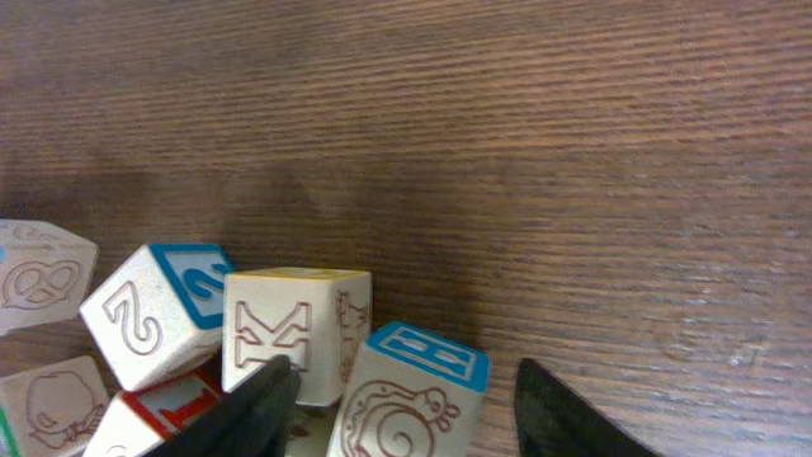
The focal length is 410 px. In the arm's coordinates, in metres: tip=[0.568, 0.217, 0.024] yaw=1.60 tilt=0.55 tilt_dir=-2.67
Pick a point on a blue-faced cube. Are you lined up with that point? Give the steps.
Blue-faced cube: at (419, 380)
Going straight down, the gripper lands at: (401, 378)
Error right in the picture: about 0.004 m
Error up in the picture: about 0.000 m
Picture right, in the arm's axes = (cos(yaw), sin(yaw)) = (cos(1.60), sin(1.60)) = (-0.029, 1.000)
Picture up, in the arm's axes = (-sin(yaw), cos(yaw)) = (-1.000, -0.029)
Move = error right * picture right + error up * picture up = 0.004 * (-0.029, 1.000) + 0.000 * (-1.000, -0.029) = (0.000, 0.004) m
Goal = tip + move = (0.568, 0.217) + (0.000, 0.004) = (0.568, 0.221) m
Length of the move = sqrt(0.000^2 + 0.004^2) = 0.004 m
Lined up (within 0.02 m)? 0.004 < 0.02, so yes
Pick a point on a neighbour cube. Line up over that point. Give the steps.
Neighbour cube: at (154, 310)
Going straight down, the gripper lands at: (401, 378)
Error right in the picture: about -0.070 m
Error up in the picture: about 0.012 m
Picture right, in the arm's axes = (cos(yaw), sin(yaw)) = (cos(1.60), sin(1.60)) = (-0.029, 1.000)
Picture up, in the arm's axes = (-sin(yaw), cos(yaw)) = (-1.000, -0.029)
Move = error right * picture right + error up * picture up = -0.070 * (-0.029, 1.000) + 0.012 * (-1.000, -0.029) = (-0.010, -0.070) m
Goal = tip + move = (0.568, 0.217) + (-0.010, -0.070) = (0.558, 0.147) m
Length of the move = sqrt((-0.010)^2 + (-0.070)^2) = 0.071 m
Already lined up (within 0.02 m)? 0.071 >= 0.02, so no
